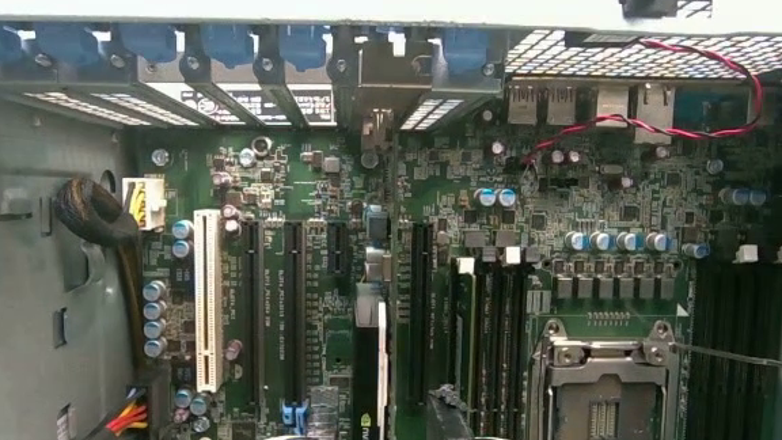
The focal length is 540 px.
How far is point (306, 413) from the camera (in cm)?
25.8
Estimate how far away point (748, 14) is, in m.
0.11
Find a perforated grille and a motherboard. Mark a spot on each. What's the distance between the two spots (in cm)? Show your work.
Perforated grille: pixel (541, 55), depth ≈ 18.9 cm
Motherboard: pixel (341, 280), depth ≈ 26.2 cm
Difference in the image plane ≈ 11.3 cm
Depth difference = 26.2 − 18.9 = 7.3 cm
Straight-line distance = √(difference in the image plane² + depth difference²) = √(11.3² + 7.3²) = 13.5 cm
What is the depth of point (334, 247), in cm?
25.4
